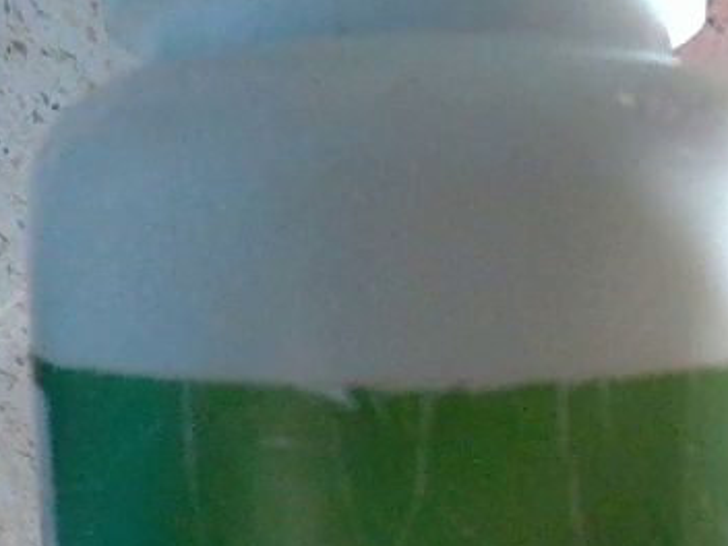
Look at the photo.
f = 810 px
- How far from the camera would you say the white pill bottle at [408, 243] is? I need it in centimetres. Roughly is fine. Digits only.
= 4
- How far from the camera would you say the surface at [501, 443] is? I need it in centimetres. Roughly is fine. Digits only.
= 4
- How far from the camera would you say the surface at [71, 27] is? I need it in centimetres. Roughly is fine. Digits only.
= 13
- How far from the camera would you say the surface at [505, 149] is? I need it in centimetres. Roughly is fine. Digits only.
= 4
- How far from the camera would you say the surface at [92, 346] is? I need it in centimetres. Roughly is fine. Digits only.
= 5
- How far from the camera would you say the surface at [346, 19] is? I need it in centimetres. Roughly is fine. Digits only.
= 5
